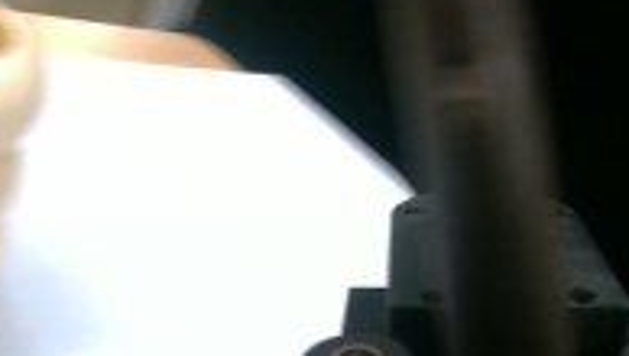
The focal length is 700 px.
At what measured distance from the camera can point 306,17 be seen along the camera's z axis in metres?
1.502

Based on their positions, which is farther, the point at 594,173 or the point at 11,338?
the point at 594,173

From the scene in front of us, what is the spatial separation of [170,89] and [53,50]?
0.087 m

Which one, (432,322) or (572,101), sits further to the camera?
(572,101)

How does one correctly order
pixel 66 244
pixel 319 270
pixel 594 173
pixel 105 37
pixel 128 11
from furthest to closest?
pixel 128 11
pixel 594 173
pixel 105 37
pixel 319 270
pixel 66 244

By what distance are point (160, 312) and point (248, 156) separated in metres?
0.182

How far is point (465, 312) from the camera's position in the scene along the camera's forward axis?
6.6 centimetres

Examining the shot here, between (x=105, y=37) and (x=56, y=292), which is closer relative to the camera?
(x=56, y=292)

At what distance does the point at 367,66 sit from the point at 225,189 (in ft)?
3.395

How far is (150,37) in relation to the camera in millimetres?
632

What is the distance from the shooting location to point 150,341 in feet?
0.966

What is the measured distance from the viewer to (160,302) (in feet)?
1.039

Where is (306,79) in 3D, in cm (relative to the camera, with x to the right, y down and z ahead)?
(-1.2, -20.6, 152.1)

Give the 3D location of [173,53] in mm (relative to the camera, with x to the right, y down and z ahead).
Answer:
(-115, -103, 619)

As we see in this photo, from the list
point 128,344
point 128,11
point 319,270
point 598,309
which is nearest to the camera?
point 598,309

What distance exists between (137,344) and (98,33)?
0.365 m

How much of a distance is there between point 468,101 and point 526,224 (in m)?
0.012

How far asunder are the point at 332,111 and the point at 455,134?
1.426 metres

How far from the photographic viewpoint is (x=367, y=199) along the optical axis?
1.644 ft

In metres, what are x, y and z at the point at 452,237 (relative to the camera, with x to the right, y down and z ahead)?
(0.013, 0.006, 0.065)

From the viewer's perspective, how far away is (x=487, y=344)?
0.065 m

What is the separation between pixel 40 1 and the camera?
1.871m

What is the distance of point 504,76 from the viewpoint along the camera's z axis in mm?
62
